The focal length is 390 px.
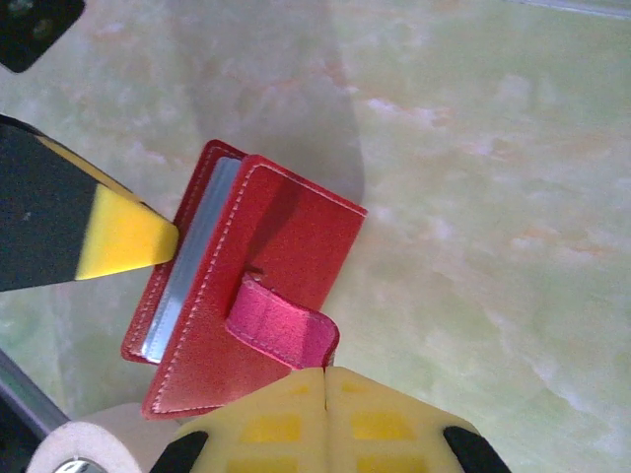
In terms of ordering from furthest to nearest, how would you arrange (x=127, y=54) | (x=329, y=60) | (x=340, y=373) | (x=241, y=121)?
1. (x=127, y=54)
2. (x=241, y=121)
3. (x=329, y=60)
4. (x=340, y=373)

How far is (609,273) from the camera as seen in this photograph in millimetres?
143

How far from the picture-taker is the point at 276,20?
22.3cm

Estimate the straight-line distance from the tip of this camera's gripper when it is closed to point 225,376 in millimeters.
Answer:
57

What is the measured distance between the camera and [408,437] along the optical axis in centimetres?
6.3

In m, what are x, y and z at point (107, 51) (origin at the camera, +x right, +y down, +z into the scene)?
(-0.160, -0.141, 0.289)

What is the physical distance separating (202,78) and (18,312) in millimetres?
240

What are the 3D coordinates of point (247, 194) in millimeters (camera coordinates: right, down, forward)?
(-23, -14, 127)

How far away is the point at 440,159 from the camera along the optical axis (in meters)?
0.175

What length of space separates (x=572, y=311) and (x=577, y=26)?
0.382 feet

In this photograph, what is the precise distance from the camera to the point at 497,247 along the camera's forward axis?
161 millimetres

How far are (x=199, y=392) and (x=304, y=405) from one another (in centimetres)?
7.5

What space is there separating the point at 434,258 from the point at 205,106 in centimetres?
16.7

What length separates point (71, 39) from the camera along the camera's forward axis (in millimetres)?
312

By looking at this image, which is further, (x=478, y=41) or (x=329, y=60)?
(x=329, y=60)

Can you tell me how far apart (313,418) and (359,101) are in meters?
0.164

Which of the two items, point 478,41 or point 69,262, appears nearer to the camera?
point 69,262

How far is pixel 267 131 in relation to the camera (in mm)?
218

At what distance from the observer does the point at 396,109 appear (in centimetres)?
18.6

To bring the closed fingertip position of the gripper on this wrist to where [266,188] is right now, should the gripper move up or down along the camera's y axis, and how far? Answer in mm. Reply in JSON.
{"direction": "up", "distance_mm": 53}

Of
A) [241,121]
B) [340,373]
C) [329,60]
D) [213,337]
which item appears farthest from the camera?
[241,121]

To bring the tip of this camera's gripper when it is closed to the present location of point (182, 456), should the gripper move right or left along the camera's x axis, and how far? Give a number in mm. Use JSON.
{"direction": "left", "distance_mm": 22}

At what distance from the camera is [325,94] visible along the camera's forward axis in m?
0.204

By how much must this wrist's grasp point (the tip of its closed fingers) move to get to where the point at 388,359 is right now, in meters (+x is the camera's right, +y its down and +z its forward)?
(0.031, 0.019, 0.082)

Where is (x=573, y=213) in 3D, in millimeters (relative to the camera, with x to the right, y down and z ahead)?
(101, -9, 150)

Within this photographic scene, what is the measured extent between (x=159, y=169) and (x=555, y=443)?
254mm

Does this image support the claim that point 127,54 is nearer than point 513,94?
No
